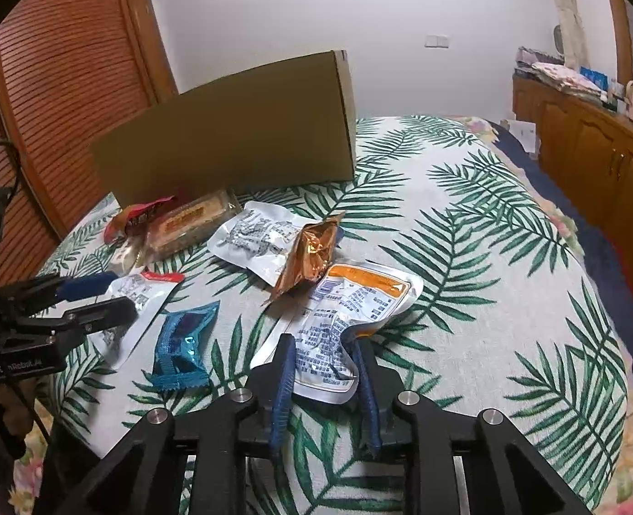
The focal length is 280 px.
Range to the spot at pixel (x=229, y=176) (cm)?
26.8 cm
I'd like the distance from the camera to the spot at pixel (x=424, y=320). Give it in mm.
134 mm
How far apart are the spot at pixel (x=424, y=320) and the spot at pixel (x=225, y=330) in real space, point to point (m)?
0.111 m
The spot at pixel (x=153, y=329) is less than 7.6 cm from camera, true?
no
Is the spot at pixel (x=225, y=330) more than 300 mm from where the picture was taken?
no
